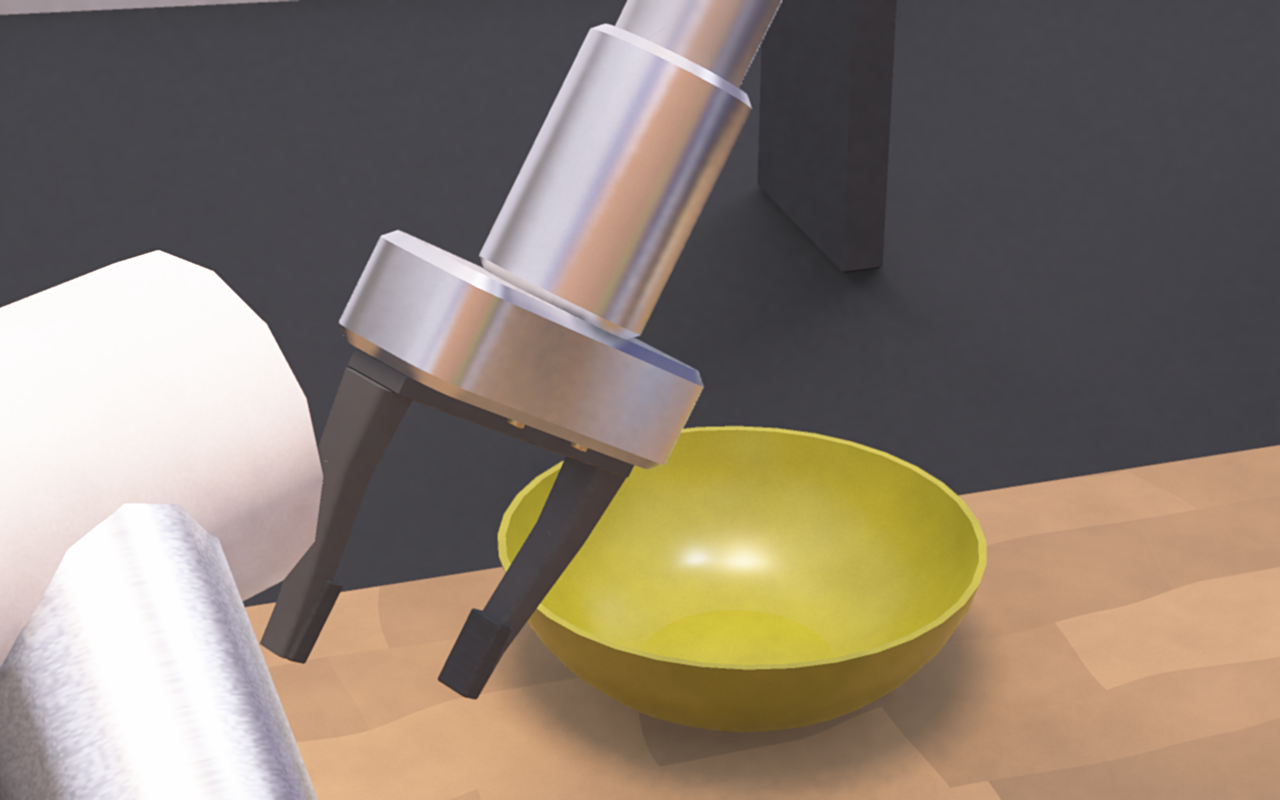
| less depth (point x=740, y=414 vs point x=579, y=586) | point x=579, y=586 |
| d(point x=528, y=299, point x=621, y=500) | 39.3 cm |
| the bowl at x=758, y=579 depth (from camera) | 112.8 cm |
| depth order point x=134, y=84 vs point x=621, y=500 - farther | point x=134, y=84 |
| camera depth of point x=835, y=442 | 113.0 cm |
